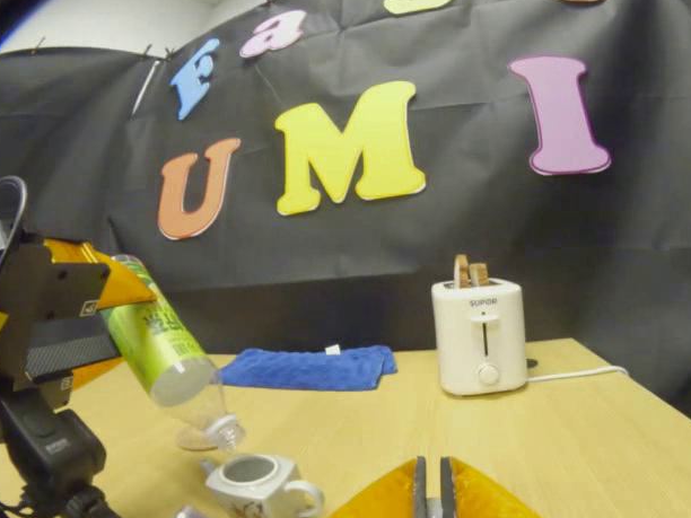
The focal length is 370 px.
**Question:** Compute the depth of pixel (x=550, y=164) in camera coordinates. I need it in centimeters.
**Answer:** Roughly 57.4 centimeters from the viewpoint.

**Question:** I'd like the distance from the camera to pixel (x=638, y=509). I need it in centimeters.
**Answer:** Somewhere near 12.4 centimeters.

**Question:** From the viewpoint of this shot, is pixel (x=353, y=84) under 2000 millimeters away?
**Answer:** yes

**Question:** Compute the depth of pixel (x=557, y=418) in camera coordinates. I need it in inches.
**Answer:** I'd estimate 12.3 inches.

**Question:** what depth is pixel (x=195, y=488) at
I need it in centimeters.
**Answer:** The depth is 26.3 centimeters.

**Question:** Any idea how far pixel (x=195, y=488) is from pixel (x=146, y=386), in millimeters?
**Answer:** About 158 millimeters.

